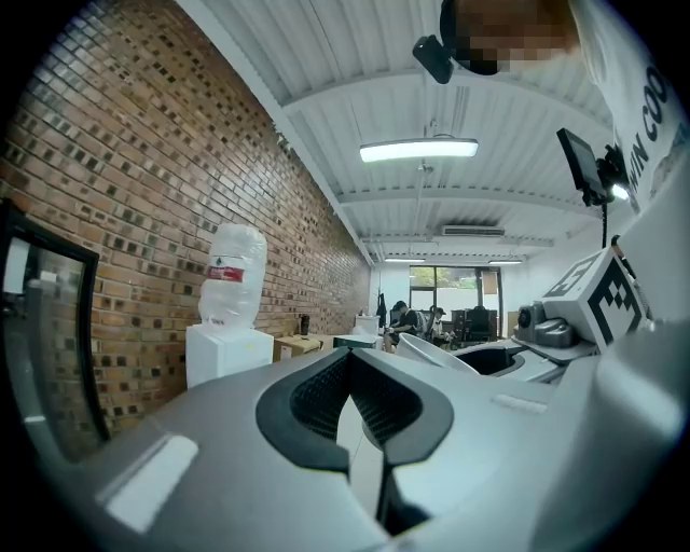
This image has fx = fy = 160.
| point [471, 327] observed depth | 344.6 cm |
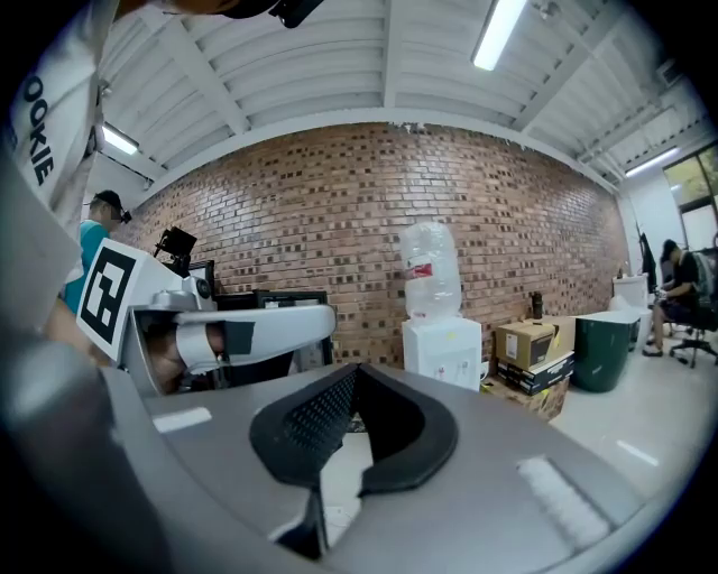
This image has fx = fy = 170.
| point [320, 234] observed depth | 108.3 cm |
